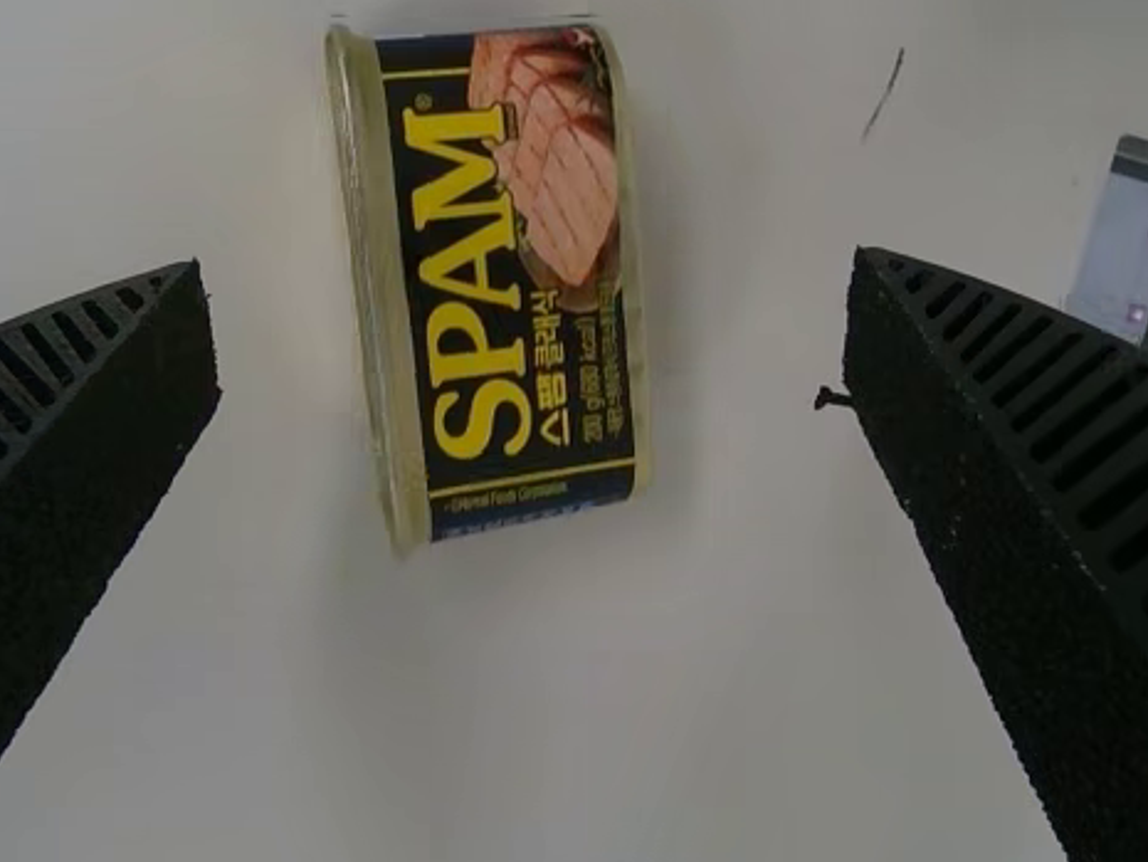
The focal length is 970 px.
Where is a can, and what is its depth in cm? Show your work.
Position in the image: (485, 151)
Edge pixels: (469, 36), (529, 519)
Apparent span = √((529 − 469)² + (519 − 36)²) = 487 px
Physical span ≈ 8.8 cm
Depth = focal length × physical span / apparent span = 970 × 8.8 / 487 = 17.5 cm
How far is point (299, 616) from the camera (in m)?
0.228
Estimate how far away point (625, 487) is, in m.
0.186
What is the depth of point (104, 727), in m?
0.223
